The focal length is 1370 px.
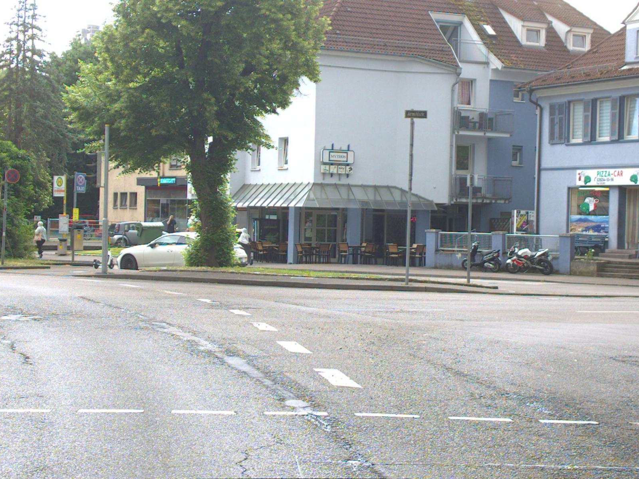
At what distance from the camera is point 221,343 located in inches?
647

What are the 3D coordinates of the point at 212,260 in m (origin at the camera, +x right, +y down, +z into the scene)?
(-3.03, 0.58, 38.67)

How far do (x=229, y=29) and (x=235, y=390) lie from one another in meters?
24.9

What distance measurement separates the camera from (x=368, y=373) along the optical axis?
13621mm

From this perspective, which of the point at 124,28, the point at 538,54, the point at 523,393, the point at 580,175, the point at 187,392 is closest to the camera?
the point at 187,392

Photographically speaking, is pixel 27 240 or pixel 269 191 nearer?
pixel 27 240

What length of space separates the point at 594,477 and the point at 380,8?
52582 millimetres

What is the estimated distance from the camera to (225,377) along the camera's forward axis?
12847 millimetres

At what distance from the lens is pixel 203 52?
37.7 meters

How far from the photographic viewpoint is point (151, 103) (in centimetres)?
3785

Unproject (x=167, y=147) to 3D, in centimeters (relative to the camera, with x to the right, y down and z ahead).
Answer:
(-428, -258, 3857)

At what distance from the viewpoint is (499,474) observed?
8.31 metres

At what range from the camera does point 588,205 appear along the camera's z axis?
53.5m

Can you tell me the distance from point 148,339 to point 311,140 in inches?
1627

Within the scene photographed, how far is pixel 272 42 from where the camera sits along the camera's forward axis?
34625 millimetres

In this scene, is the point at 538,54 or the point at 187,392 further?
the point at 538,54

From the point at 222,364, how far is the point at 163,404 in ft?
10.2

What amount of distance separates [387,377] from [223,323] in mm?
6446

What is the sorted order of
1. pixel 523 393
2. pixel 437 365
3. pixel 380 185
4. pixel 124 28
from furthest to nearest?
pixel 380 185 > pixel 124 28 > pixel 437 365 > pixel 523 393

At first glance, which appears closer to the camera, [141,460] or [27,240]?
[141,460]

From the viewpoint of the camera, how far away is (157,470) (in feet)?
26.5

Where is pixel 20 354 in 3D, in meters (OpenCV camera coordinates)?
(-3.22, 1.23, 14.71)

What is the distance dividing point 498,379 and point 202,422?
4562mm
